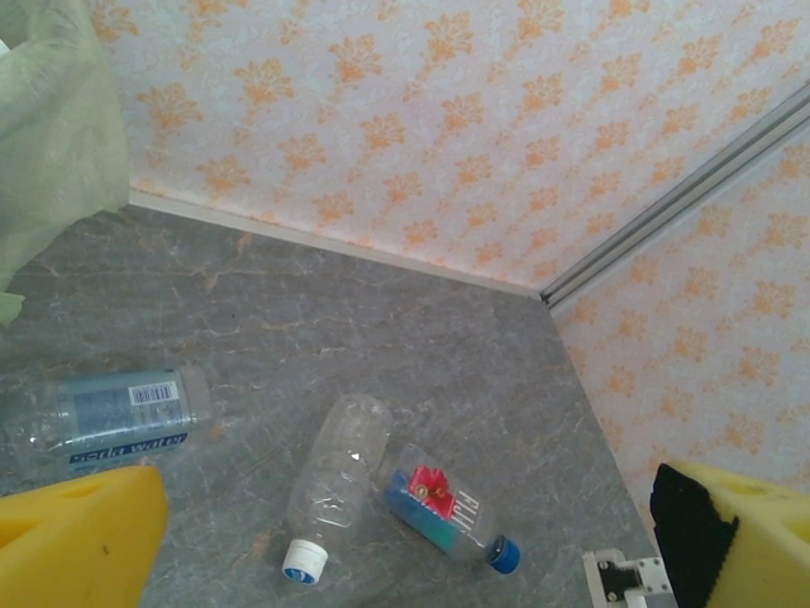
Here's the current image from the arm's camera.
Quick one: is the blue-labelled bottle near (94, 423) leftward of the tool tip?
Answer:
Yes.
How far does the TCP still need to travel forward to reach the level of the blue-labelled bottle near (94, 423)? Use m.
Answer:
0.192
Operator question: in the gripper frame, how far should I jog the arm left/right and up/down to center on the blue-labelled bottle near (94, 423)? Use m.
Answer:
0.210 to the left; 0.145 down
